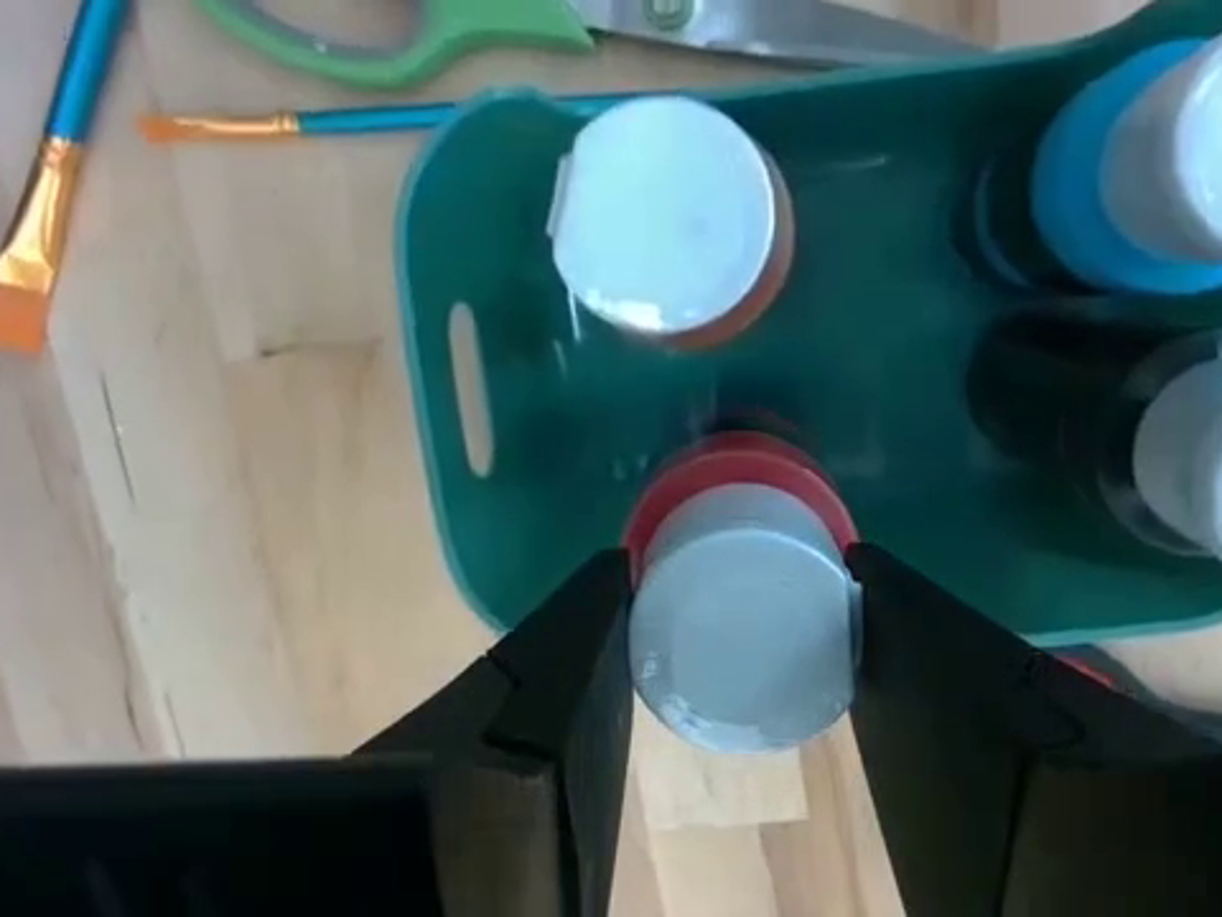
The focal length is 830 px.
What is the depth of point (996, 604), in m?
0.151
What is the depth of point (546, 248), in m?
0.186
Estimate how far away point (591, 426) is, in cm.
20.1
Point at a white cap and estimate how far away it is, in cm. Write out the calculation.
Location: (663, 202)
Edges: (663, 98), (663, 332)
Size in pixels = 332 - 98 = 234 px
Real size ≈ 2.7 cm
Depth = focal length · real size / size in pixels = 830 · 2.7 / 234 = 9.6 cm
